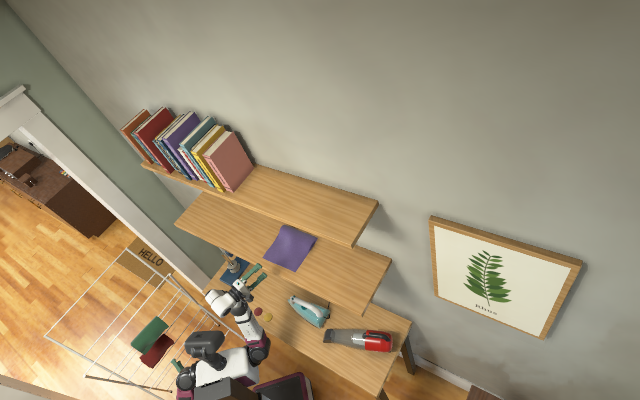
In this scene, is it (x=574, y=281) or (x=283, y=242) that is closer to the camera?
(x=574, y=281)

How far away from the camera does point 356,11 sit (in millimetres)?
804

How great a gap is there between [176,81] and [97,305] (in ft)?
10.65

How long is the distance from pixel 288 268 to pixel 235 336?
1775 mm

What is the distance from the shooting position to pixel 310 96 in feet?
3.60

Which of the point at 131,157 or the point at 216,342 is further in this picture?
the point at 131,157

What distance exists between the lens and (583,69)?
65.3cm

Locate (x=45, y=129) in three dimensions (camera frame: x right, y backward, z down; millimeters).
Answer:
(-1433, -1982, -368)

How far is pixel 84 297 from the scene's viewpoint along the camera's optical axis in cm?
390.5

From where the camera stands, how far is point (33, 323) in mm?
3864

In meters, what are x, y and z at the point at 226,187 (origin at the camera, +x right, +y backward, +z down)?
(-0.380, -1.543, -0.051)

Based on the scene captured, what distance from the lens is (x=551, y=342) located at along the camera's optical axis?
144.0cm

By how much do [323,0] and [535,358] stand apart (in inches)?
64.61

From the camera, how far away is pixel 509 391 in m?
2.12

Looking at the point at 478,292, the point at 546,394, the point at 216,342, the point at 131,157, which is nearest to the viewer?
the point at 478,292

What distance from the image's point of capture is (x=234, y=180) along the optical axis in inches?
60.29

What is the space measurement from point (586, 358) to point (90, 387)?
361.7cm

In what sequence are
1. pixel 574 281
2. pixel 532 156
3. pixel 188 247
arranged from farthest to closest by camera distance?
pixel 188 247, pixel 574 281, pixel 532 156

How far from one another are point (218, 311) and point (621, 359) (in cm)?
143.9

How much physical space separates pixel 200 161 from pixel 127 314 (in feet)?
9.43

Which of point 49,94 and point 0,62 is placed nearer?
point 0,62

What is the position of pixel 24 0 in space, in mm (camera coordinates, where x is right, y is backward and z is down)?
(-1263, -1623, -853)

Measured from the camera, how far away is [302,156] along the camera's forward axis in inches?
54.19
